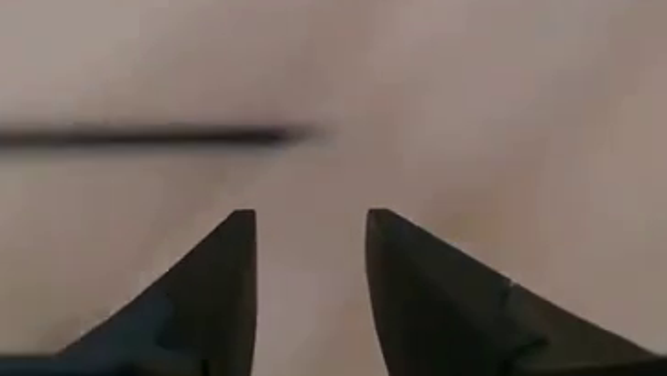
Q: How far do you reckon the spot at (72, 105) is from the spot at (66, 2)?
A. 54 mm
B. 28 mm
C. 15 mm
A: B
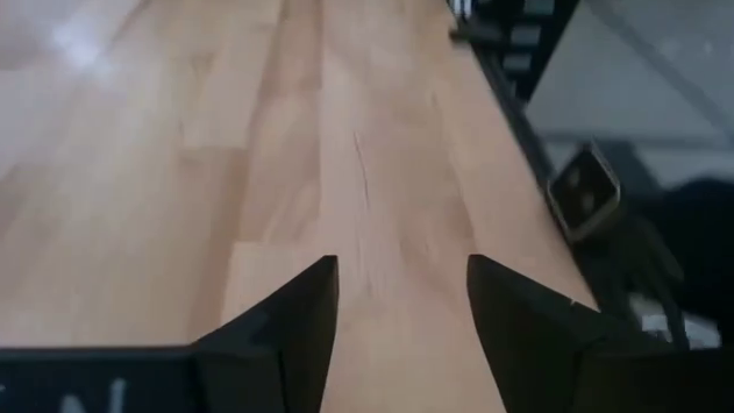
Q: How far do you reckon the spot at (310, 164) is from the spot at (38, 264)?
A. 103 mm
B. 153 mm
A: B
